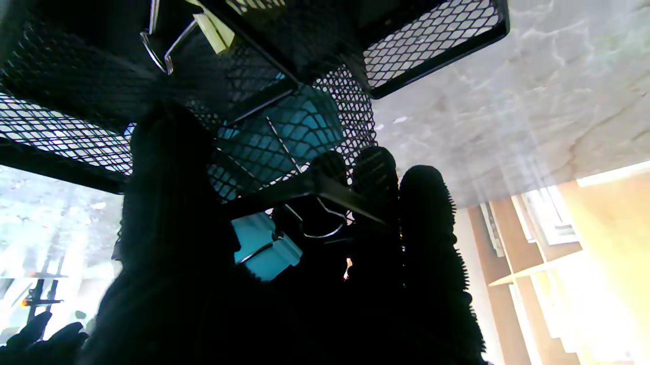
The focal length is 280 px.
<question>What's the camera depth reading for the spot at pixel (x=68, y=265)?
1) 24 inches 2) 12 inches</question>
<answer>1)</answer>
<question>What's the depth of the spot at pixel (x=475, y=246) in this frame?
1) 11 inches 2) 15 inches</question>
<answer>2)</answer>
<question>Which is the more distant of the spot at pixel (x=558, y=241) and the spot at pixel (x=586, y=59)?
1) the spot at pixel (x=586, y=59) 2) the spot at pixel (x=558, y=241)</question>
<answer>2)</answer>
